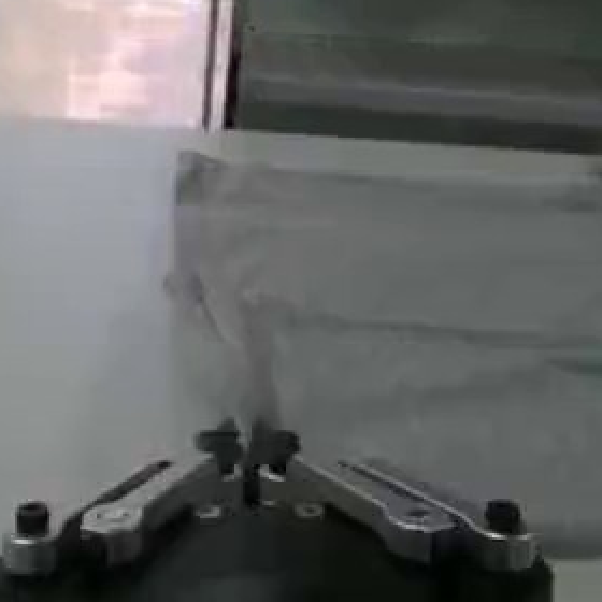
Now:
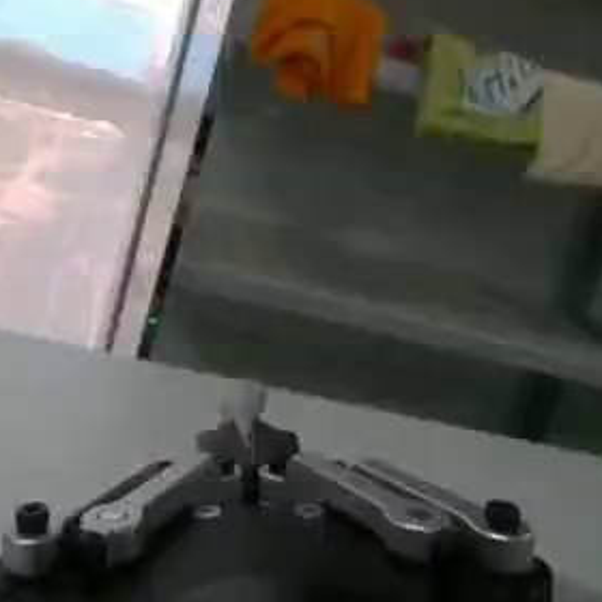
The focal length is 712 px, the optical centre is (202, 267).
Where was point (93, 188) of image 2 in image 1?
[163, 37]
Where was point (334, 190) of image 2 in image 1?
out of view
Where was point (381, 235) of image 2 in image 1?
[455, 27]
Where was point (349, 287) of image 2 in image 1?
[420, 77]
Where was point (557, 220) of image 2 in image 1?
out of view
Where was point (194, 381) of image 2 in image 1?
[250, 136]
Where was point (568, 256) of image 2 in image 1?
out of view
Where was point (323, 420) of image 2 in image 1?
[369, 152]
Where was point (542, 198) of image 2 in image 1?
out of view
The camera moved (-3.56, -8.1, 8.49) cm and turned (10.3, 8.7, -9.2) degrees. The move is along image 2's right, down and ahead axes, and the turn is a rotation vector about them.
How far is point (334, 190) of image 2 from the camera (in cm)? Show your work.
Match in image 1: out of view, so can't triangulate
Depth ≈ 144.5 cm
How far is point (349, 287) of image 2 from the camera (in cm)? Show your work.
Match in image 1: (420, 77)
Lens distortion: small
With the camera's turn undone = (420, 77) rotated by (-10.3, -8.7, 9.2) degrees = (318, 239)
Shift in y = 239 − 287 = -48 px
Pixels from centre = 239 − 267 = -28 px
Depth = (focal length × move down − pixels from centre × move ahead) ÷ shift = (712 × (-8.1) − (-28) × 8.49) ÷ (-48) = (-5767.2 − (-237.72)) ÷ (-48) = -5529.48 ÷ (-48) = 115.2 cm
